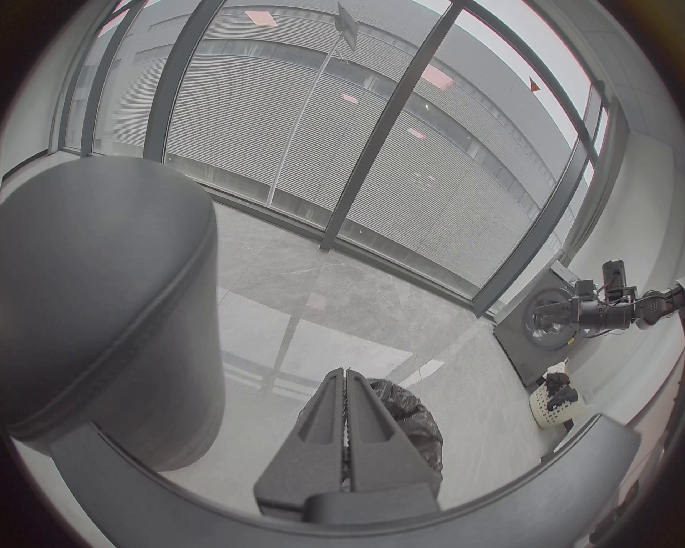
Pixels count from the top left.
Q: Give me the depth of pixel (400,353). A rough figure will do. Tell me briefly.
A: That's 73cm.
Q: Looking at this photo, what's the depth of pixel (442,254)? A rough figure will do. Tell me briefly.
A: Somewhere near 128cm.
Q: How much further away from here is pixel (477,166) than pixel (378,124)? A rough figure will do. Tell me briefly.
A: Estimated 15cm.
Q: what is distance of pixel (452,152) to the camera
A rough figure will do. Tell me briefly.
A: I'd say 88cm.
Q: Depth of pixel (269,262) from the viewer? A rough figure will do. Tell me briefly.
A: It's 83cm away.
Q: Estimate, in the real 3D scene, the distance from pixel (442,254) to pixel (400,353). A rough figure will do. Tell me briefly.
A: roughly 90cm
